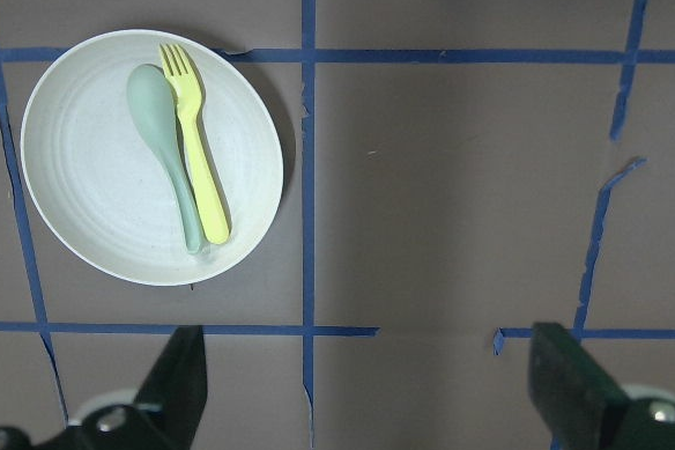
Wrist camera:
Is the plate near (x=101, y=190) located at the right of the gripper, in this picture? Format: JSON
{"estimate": false}
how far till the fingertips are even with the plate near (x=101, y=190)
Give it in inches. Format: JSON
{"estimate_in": 11.1}
